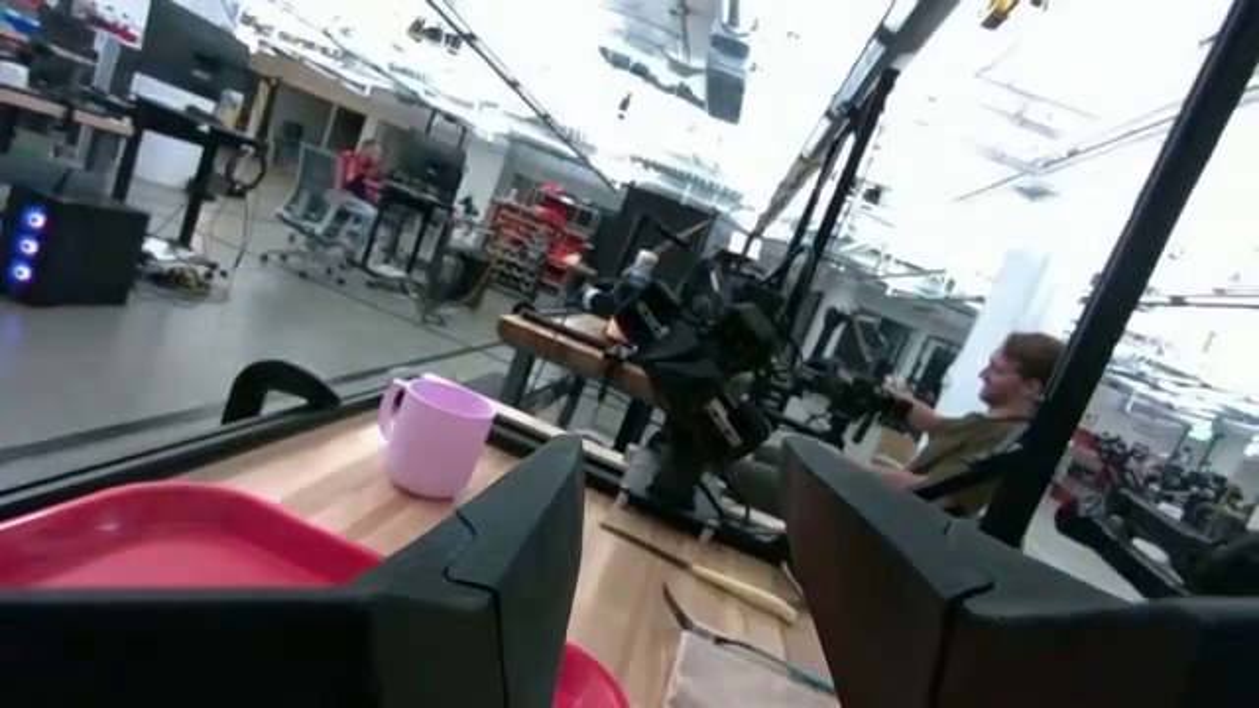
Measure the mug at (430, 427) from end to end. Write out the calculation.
Actual size ≈ 11.6 cm
Edge pixels: (405, 490), (449, 380)
Apparent size = sqrt((449 - 405)^2 + (490 - 380)^2) = 118 px
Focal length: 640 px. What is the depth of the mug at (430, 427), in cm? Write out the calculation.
Distance = focal length * actual size / apparent size = 640 * 11.6 / 118 = 62.9 cm
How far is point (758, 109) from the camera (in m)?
4.91
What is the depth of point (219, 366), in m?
3.00
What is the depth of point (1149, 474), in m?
4.12
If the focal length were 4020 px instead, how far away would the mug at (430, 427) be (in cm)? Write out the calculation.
Distance = focal length * actual size / apparent size = 4020 * 11.6 / 118 = 395.2 cm
